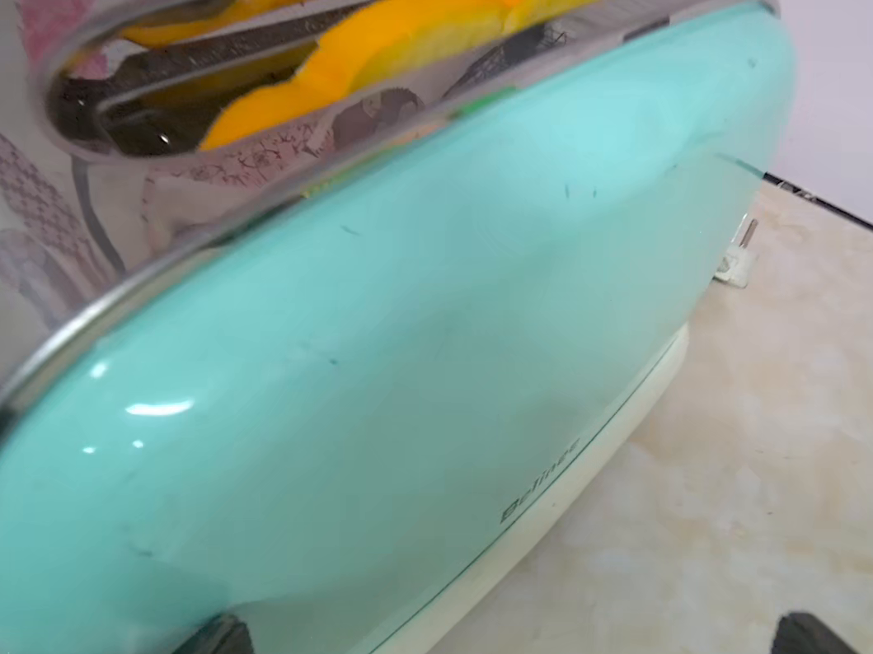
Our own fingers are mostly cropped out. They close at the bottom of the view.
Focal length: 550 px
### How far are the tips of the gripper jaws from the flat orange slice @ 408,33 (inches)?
around 4.3 in

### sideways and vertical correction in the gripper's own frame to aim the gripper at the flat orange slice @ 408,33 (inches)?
left 0.7 in and up 3.5 in

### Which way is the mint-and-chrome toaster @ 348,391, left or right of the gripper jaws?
left

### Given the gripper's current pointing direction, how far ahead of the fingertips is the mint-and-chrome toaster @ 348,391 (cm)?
around 1.3 cm

